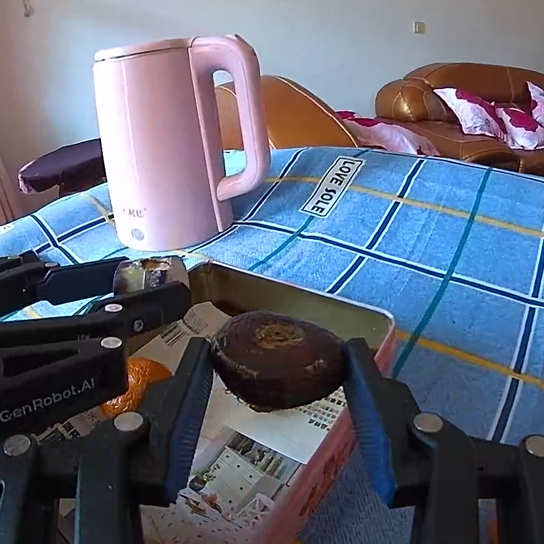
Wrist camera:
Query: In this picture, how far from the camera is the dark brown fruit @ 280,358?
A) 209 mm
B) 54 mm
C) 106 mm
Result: C
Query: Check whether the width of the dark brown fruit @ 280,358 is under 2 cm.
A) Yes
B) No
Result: B
